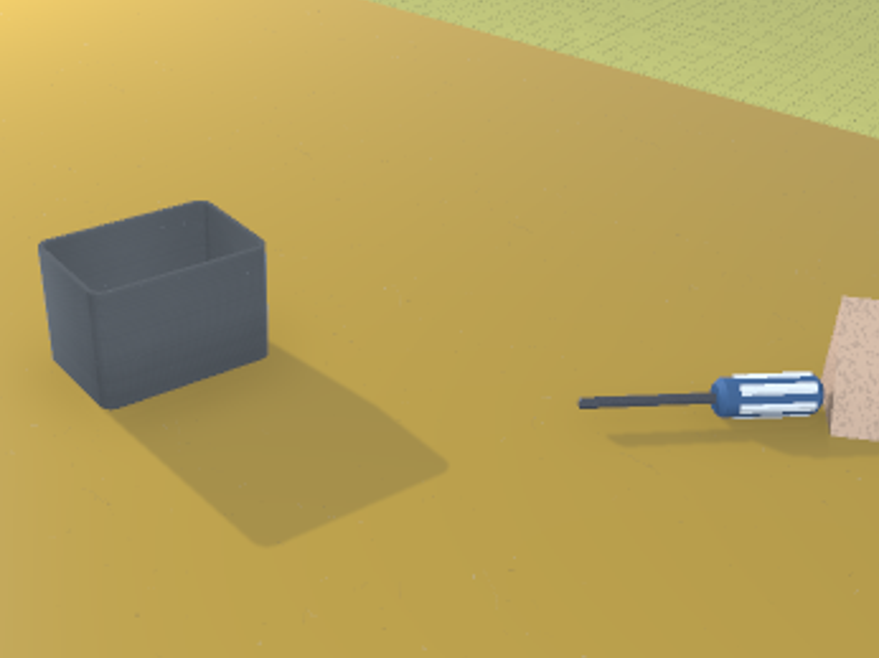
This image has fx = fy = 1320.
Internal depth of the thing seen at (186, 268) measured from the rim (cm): 6
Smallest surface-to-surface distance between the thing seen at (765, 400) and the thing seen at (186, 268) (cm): 16
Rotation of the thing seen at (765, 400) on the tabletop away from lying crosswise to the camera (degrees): 9
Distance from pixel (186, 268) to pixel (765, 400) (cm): 29
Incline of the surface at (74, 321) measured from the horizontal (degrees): 90
